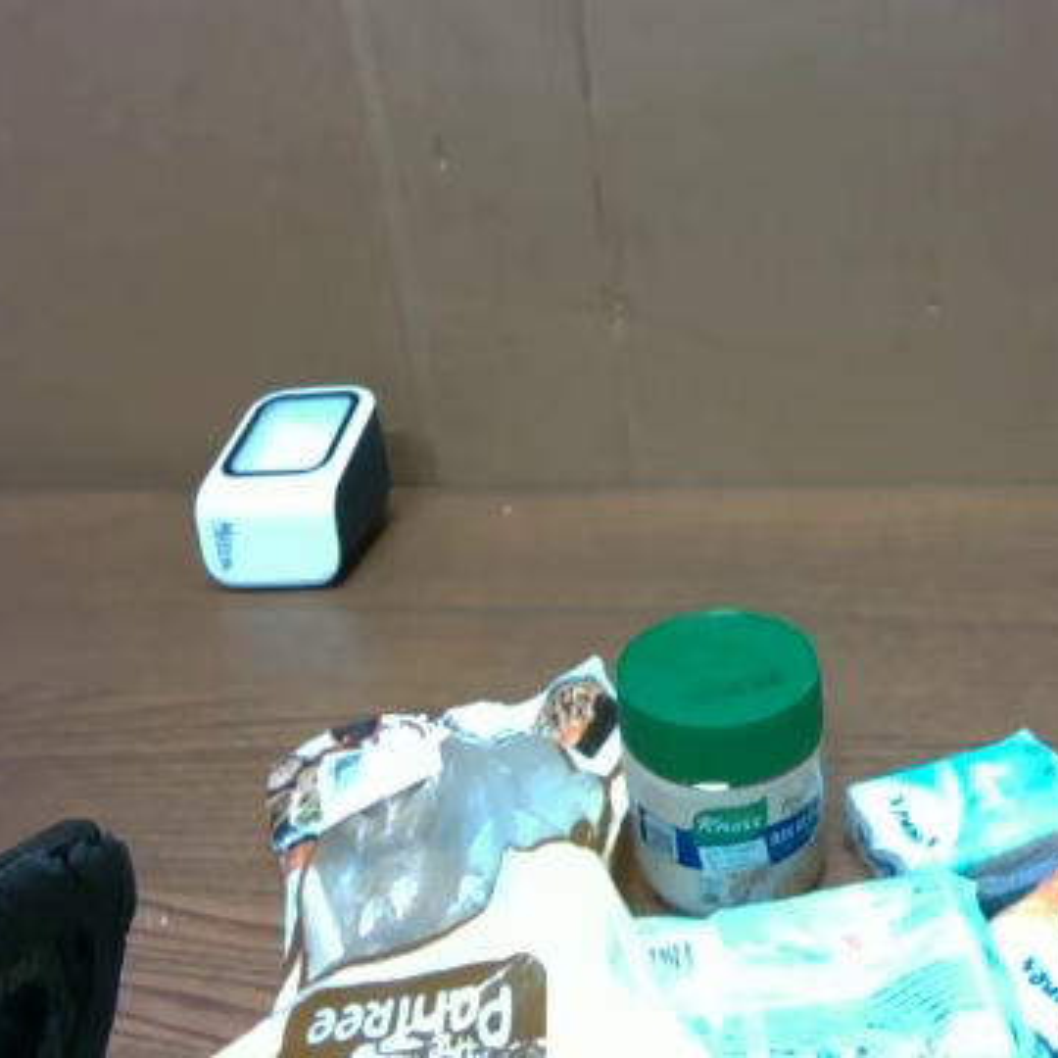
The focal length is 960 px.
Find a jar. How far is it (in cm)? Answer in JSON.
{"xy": [718, 674], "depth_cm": 29.9}
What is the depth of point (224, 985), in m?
0.313
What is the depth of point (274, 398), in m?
0.630
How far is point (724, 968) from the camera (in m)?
0.272
